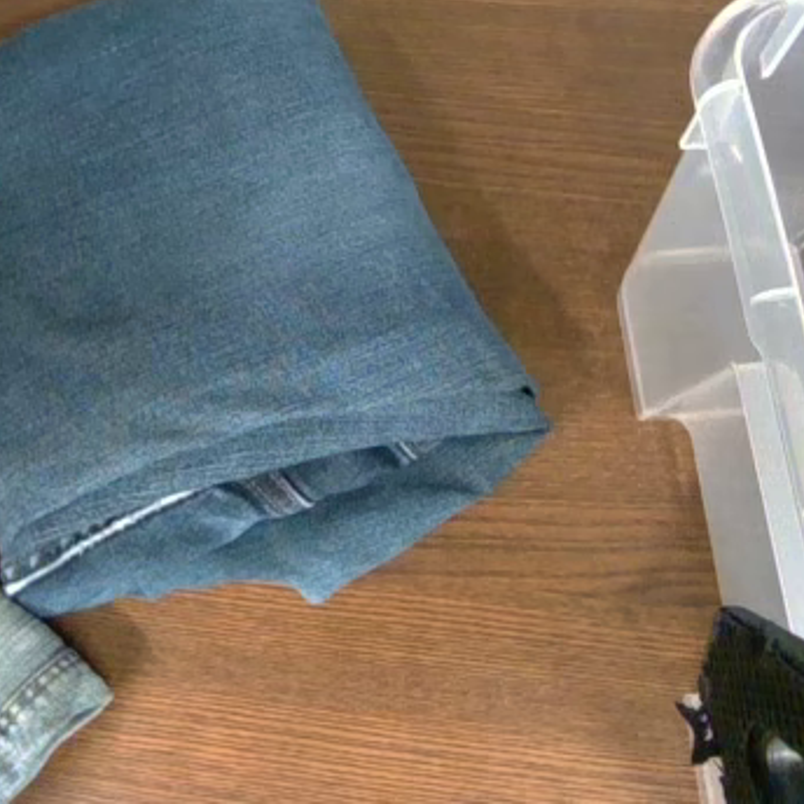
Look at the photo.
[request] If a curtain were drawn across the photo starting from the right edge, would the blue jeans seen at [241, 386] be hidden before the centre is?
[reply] no
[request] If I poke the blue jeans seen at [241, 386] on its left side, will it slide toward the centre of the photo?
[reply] yes
